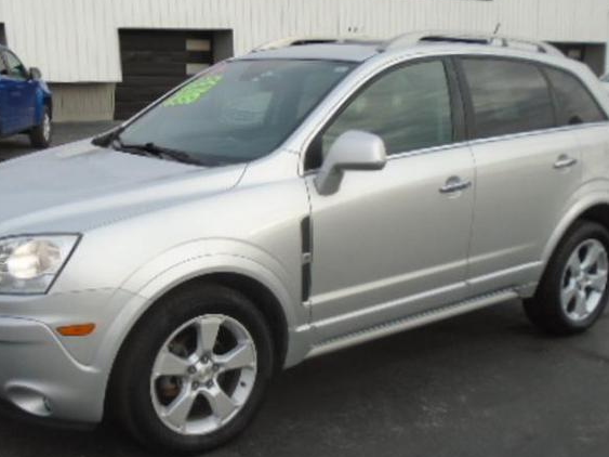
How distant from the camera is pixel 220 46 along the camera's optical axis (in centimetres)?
2305

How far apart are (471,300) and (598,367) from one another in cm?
86

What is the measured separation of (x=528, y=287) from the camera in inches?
184

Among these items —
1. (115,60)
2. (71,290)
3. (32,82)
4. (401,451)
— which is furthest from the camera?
(115,60)

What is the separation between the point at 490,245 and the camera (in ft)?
14.3

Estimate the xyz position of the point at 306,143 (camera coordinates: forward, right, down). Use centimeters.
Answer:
(363, 1, -39)

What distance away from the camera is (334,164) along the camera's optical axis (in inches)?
135

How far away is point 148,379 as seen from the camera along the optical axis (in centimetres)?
309

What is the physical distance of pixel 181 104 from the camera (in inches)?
177

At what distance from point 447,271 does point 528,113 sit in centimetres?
116

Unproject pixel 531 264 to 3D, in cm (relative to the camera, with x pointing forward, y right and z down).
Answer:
(461, 130, 21)

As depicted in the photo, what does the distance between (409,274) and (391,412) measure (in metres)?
0.69

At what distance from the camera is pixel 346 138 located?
3.43 m

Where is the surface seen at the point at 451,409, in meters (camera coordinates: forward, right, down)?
(3.90, 0.72, 0.90)

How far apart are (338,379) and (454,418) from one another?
705 millimetres

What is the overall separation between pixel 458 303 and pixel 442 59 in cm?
132

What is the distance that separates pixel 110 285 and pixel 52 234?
1.00 feet

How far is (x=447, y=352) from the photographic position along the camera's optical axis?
15.4ft

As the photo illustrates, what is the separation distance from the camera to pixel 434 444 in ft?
11.6

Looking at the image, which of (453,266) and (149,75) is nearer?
(453,266)

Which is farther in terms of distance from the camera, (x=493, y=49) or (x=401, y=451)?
(x=493, y=49)

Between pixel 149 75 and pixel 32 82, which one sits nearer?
pixel 32 82

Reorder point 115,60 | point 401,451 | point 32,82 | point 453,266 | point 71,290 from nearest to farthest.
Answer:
point 71,290, point 401,451, point 453,266, point 32,82, point 115,60
